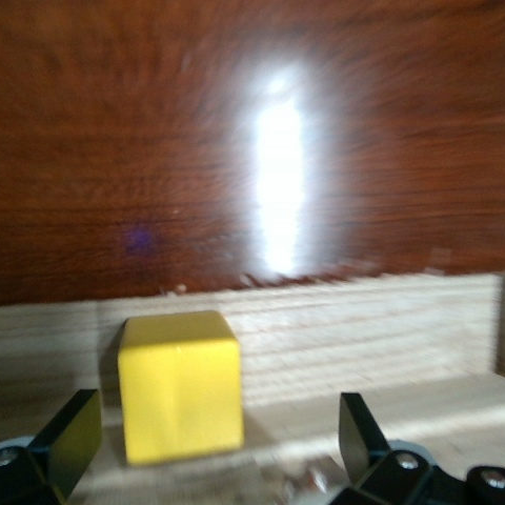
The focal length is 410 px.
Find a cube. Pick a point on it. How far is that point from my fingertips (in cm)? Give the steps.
Where the fingertips would meet: pixel (224, 402), depth ~ 16.4 cm
Cube: pixel (179, 367), depth ~ 15.8 cm
Ahead = object depth - fingertip depth = 15.8 - 16.4 = -0.6 cm
Right of the fingertips ~ -1.7 cm
Down from the fingertips ~ -1.6 cm
Distance = sqrt(ahead**2 + right**2 + down**2) = sqrt((-0.6)**2 + (-1.7)**2 + (-1.6)**2) = 2.4 cm
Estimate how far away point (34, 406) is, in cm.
20.4
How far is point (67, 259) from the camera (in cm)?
11.8
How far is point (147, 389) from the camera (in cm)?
15.6
